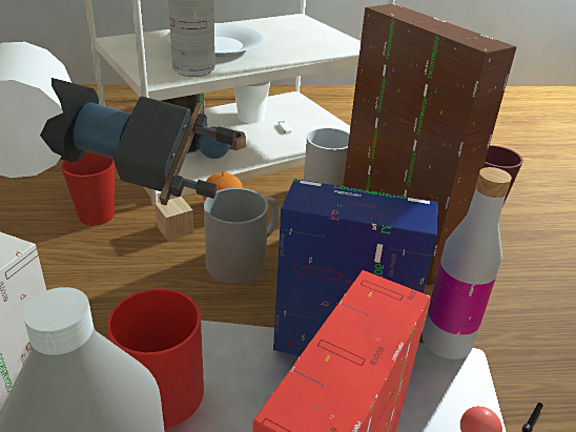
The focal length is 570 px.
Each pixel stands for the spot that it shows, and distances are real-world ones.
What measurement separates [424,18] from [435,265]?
12.42 inches

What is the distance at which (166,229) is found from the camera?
815 millimetres

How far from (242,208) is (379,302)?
382 millimetres

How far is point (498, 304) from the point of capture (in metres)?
0.753

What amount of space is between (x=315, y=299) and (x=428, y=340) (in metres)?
0.164

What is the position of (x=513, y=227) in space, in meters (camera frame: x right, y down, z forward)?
(0.355, 0.018, 0.901)

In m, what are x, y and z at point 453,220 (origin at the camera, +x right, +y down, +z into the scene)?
(0.210, 0.005, 0.724)

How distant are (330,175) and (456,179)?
249 millimetres

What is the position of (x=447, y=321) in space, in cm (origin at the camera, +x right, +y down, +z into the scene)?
(17.8, 11.7, 64.0)

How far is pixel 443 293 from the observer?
2.064 ft

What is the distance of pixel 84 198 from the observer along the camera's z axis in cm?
81.1

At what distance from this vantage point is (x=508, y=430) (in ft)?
1.953

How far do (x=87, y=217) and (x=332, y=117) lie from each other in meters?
0.554

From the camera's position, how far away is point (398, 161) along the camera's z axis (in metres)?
0.753

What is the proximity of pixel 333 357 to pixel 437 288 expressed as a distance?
0.284m

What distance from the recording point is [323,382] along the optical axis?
371mm

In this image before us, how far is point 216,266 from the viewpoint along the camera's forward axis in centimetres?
75.1

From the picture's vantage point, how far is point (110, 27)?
122.9 cm
